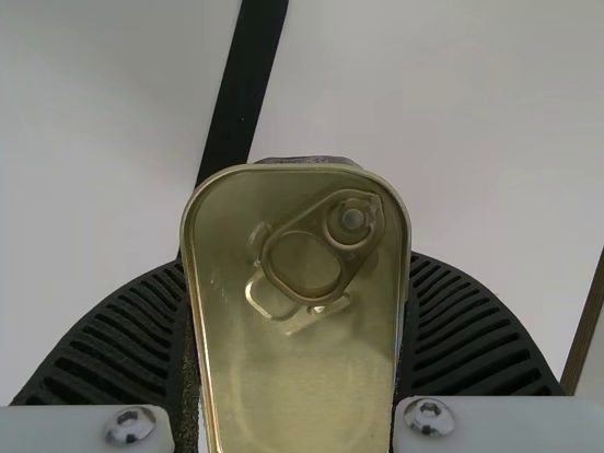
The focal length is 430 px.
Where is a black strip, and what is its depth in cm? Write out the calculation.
Location: (253, 81)
Opposite edges: (219, 87), (263, 98)
Apparent span = sqrt((263 - 219)^2 + (98 - 87)^2) = 45 px
Physical span ≈ 2.4 cm
Distance = focal length * physical span / apparent span = 430 * 2.4 / 45 = 22.9 cm
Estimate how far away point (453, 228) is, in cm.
29.2
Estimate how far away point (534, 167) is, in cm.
30.5
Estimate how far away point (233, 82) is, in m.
0.231
